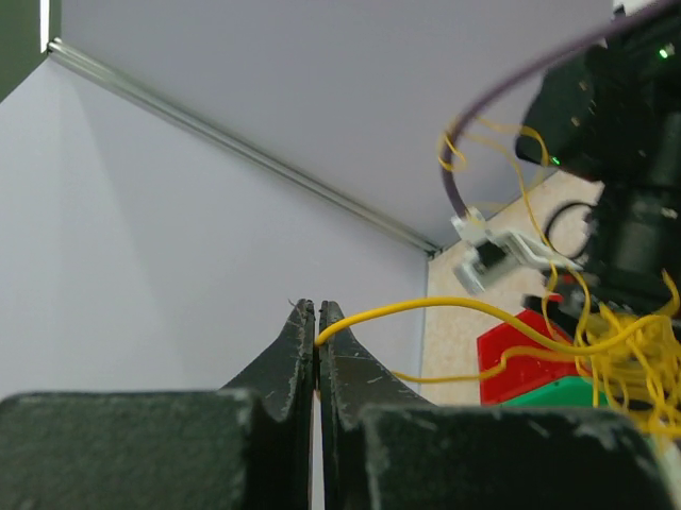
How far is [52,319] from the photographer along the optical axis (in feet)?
2.227

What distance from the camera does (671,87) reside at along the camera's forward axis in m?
0.293

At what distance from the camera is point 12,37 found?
7.009ft

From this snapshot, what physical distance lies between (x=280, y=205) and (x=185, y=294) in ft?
1.019

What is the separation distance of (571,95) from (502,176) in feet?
2.400

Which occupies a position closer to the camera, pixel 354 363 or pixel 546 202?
pixel 354 363

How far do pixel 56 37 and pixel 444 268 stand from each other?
0.941m

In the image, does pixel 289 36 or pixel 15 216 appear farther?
pixel 289 36

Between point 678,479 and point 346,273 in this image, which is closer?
point 678,479

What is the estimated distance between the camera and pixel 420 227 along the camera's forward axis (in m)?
1.136

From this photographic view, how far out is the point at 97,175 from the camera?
2.725ft

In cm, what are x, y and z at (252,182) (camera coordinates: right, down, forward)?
(-19.5, -16.1, 100.9)

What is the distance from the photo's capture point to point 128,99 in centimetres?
94.9

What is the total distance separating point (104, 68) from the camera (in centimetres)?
92.3

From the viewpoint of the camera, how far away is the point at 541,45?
2.470 feet

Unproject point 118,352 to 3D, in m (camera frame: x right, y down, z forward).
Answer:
(-0.350, 0.153, 0.705)

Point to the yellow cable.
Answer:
(414,304)

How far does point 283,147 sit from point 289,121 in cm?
7.0
